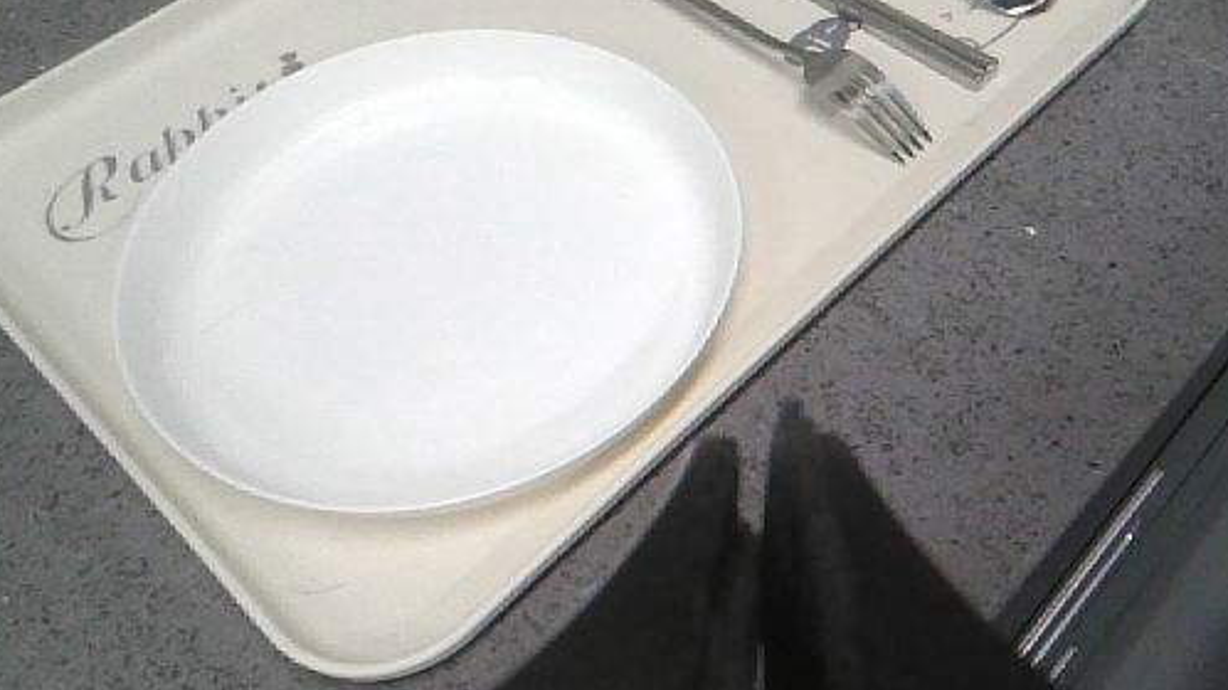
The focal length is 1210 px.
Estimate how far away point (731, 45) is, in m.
0.443
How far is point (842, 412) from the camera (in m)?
0.348
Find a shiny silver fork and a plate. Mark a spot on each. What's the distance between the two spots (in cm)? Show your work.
Shiny silver fork: pixel (847, 80), depth ≈ 41.0 cm
Plate: pixel (440, 262), depth ≈ 37.9 cm
Offset in the image plane ≈ 14.3 cm
Depth offset = 41.0 − 37.9 = 3.1 cm
Straight-line distance = √(offset in the image plane² + depth offset²) = √(14.3² + 3.1²) = 14.6 cm
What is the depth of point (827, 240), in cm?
38.5
